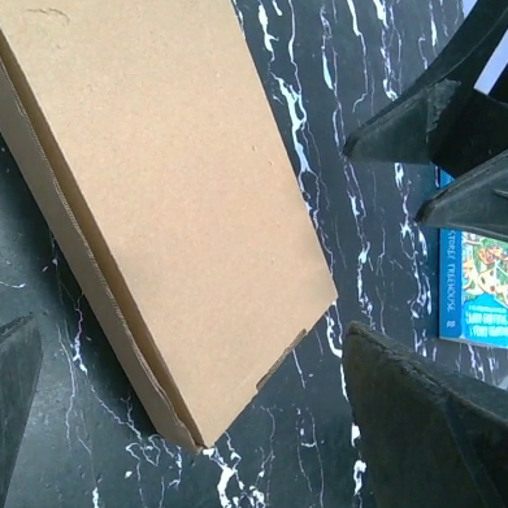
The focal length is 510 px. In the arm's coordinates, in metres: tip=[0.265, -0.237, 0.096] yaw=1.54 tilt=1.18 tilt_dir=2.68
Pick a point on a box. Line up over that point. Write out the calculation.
Box: at (109, 64)
Going straight down, the gripper lands at: (45, 332)
Error right in the image ≈ 0.003 m
Error up in the image ≈ 0.103 m
Image right, in the arm's axes = (cos(yaw), sin(yaw)) = (cos(1.54), sin(1.54)) = (0.031, 1.000)
Image up, in the arm's axes = (-sin(yaw), cos(yaw)) = (-1.000, 0.031)
Move = error right × image right + error up × image up = 0.003 × (0.031, 1.000) + 0.103 × (-1.000, 0.031) = (-0.103, 0.006) m
Goal = tip + move = (0.265, -0.237) + (-0.103, 0.006) = (0.162, -0.231) m
Distance to move = √((-0.103)² + 0.006²) = 0.103 m
Lined up before the move (within 0.02 m)? 0.103 ≥ 0.02, so no
